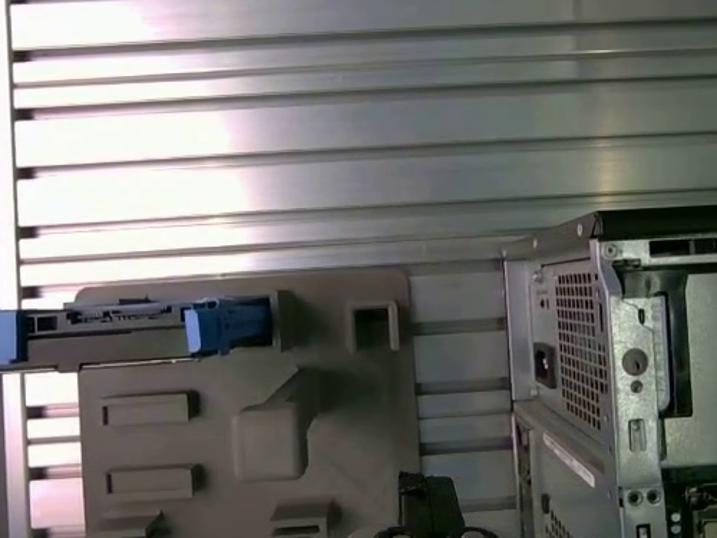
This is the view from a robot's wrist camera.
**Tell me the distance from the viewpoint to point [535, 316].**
Its depth is about 35.0 cm.

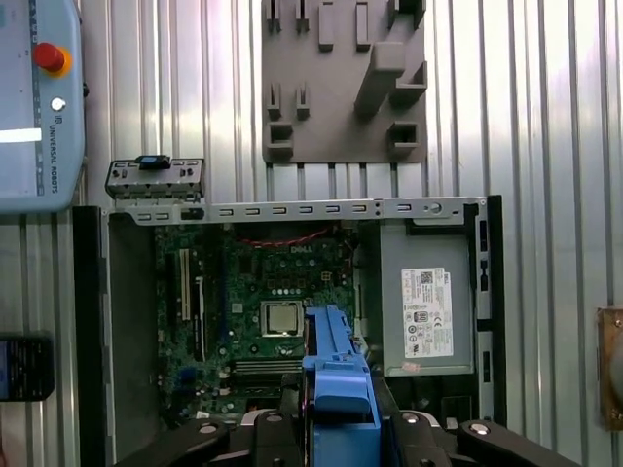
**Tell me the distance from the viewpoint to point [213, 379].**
Its depth is about 46.7 cm.

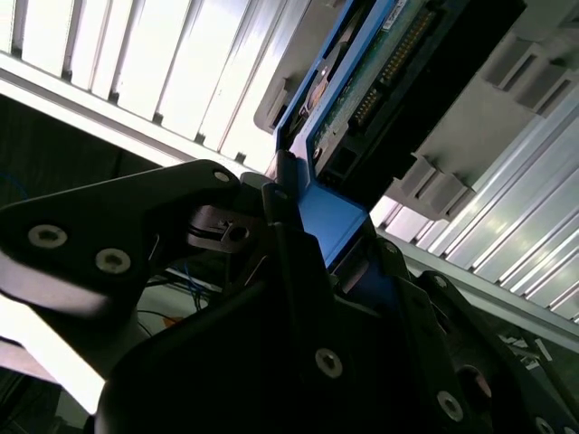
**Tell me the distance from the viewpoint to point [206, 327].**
Its depth is about 6.8 cm.

